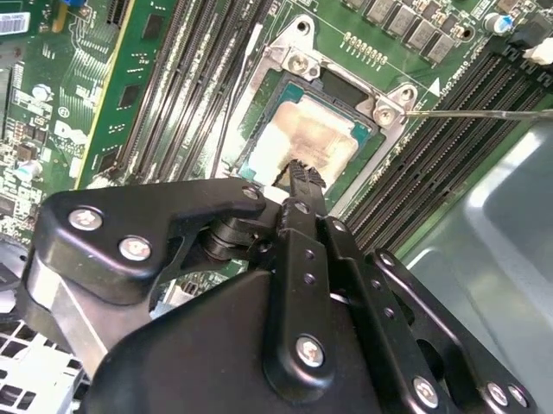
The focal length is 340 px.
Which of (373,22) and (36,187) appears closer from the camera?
(373,22)

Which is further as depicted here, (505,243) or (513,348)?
(505,243)

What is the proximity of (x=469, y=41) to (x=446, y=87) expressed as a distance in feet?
0.07

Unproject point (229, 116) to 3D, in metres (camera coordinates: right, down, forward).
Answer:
(-0.021, -0.042, 0.161)

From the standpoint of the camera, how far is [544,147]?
0.521 ft

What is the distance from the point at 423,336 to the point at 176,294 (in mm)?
157

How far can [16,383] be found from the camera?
0.21 meters

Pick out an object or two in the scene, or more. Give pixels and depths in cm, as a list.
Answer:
- cpu [315, 139]: 15.9 cm

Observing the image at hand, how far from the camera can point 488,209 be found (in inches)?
6.77

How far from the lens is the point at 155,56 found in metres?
0.14

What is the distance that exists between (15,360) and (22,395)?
2.4 centimetres

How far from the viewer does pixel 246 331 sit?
67 millimetres

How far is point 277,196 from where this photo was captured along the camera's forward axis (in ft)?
0.48

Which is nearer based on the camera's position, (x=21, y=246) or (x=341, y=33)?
(x=341, y=33)

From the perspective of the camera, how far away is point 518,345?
129 millimetres

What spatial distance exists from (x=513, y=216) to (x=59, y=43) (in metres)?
0.22

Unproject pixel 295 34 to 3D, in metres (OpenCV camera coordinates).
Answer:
(0.009, -0.072, 0.143)

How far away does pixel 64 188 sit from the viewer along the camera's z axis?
0.616ft
